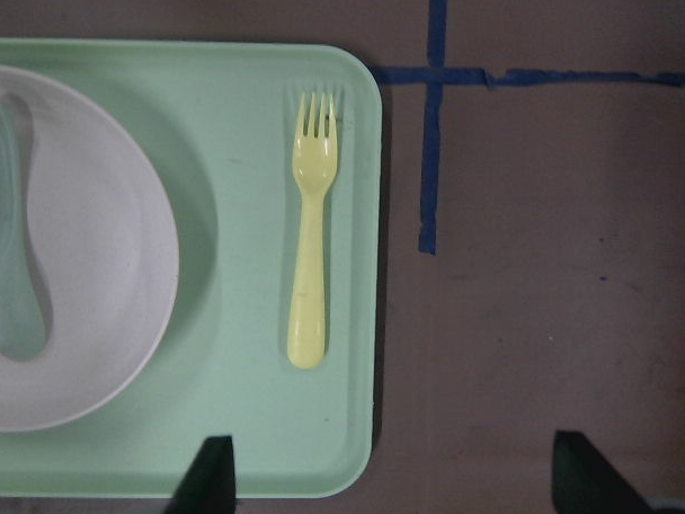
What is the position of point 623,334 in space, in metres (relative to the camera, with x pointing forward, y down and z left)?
(0.317, 0.047, -0.172)

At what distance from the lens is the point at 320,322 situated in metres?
0.31

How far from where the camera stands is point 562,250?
1.012 ft

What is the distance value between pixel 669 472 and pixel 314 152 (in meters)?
0.30

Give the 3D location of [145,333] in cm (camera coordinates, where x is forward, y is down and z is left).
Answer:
(30.7, 4.4, 11.5)

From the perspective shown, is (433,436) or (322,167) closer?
(322,167)

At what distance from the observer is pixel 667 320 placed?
31.6 cm

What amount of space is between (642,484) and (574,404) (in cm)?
7.4

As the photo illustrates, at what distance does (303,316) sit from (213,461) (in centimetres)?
17.9

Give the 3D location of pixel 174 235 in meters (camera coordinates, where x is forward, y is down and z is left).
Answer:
(0.295, -0.012, 0.094)

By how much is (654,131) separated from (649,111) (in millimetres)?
12

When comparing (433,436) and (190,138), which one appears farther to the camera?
(433,436)

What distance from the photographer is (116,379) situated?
1.017 ft

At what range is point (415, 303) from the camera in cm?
31.1

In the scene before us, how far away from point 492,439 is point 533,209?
0.14m

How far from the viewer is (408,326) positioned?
0.31m

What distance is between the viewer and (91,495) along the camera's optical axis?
1.053 ft

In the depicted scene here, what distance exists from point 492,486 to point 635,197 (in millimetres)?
198

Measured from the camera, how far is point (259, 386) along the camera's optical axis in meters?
0.32

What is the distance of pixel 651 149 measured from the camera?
30.2 cm

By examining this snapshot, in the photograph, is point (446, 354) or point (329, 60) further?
point (446, 354)
